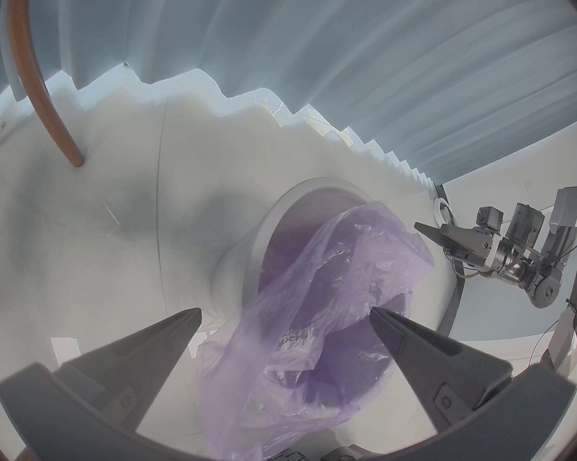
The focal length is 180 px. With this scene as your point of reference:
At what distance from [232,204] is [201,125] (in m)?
0.217

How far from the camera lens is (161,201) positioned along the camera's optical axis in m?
0.286

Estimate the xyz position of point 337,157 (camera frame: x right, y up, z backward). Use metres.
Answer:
(0.186, 0.272, -0.636)

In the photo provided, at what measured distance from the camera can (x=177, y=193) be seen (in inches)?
12.07

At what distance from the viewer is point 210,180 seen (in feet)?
1.148

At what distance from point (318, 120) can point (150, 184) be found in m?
0.622

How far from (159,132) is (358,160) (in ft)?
2.371

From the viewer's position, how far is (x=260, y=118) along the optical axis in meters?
0.474

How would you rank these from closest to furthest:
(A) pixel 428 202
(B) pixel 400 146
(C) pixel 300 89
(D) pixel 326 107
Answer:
1. (C) pixel 300 89
2. (D) pixel 326 107
3. (B) pixel 400 146
4. (A) pixel 428 202

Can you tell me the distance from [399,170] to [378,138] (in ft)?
1.128

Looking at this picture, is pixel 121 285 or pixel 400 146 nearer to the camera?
pixel 121 285

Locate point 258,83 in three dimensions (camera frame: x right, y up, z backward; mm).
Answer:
(-83, 424, -425)

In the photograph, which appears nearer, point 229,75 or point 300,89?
point 229,75

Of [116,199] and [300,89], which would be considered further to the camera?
[300,89]

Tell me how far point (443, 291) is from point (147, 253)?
5.528 ft

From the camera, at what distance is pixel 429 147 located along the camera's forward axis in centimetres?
82.8

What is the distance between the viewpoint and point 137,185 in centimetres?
26.4

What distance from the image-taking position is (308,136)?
1.879ft

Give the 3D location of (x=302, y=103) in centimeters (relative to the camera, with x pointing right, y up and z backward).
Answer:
(4.4, 38.5, -47.6)

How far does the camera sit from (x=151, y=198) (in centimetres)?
27.7

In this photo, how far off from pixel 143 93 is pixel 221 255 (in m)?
0.443

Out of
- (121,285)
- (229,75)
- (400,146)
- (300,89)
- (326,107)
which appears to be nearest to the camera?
(121,285)

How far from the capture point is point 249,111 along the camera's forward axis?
45.7 centimetres
